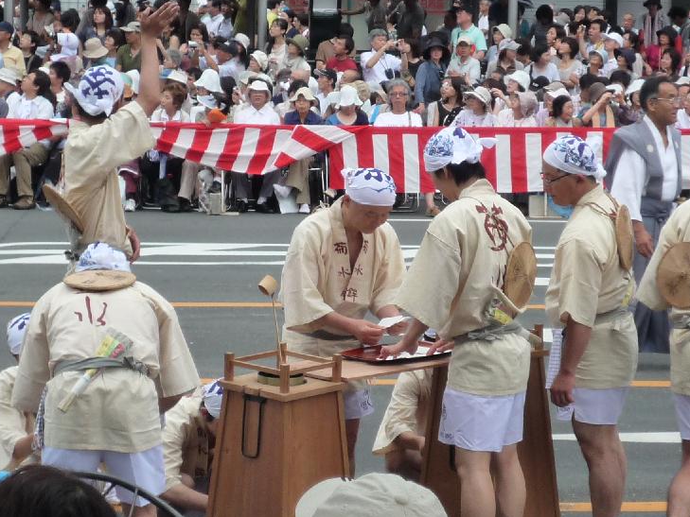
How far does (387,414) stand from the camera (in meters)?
6.59

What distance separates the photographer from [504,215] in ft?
18.8

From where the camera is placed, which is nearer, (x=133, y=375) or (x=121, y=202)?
(x=133, y=375)

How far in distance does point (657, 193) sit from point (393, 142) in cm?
777

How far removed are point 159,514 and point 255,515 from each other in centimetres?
58

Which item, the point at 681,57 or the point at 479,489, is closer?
the point at 479,489

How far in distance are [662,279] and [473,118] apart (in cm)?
1081

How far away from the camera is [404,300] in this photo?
222 inches

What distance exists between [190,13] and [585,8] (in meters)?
7.82

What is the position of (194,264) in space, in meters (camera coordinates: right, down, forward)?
(-1.46, 0.05, 13.08)

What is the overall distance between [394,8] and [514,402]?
63.7ft

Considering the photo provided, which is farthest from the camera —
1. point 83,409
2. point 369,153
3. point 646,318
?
point 369,153

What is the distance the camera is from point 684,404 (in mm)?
6068

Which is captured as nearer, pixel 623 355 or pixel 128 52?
pixel 623 355

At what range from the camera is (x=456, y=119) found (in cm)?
1682

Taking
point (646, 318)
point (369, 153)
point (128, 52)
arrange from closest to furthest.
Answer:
point (646, 318), point (369, 153), point (128, 52)

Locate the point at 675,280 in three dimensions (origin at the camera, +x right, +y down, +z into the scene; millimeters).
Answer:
(1473, 97, 6026)

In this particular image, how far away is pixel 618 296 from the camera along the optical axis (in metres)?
6.12

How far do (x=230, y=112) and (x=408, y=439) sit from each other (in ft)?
36.7

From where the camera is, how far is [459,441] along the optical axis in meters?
5.70

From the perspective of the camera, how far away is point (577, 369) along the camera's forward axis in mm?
6098

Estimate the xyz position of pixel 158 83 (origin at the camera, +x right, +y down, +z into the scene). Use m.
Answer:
(-0.86, -0.81, 6.23)

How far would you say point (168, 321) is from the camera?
5.51m
